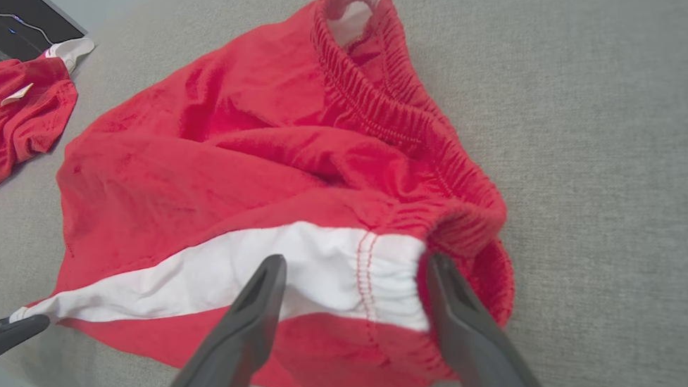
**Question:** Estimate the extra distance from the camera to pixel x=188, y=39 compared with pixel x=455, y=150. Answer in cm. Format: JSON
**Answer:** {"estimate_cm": 20.3}

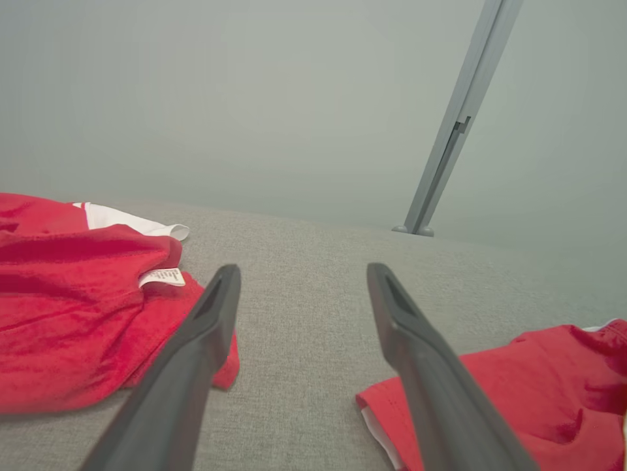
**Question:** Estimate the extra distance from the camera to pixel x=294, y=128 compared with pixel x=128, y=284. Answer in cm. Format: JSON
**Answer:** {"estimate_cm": 44.0}

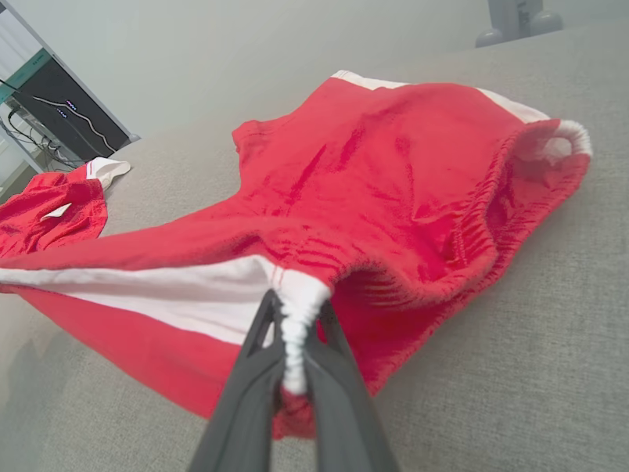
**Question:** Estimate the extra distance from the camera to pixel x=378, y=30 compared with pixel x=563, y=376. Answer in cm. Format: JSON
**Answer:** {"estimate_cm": 47.0}

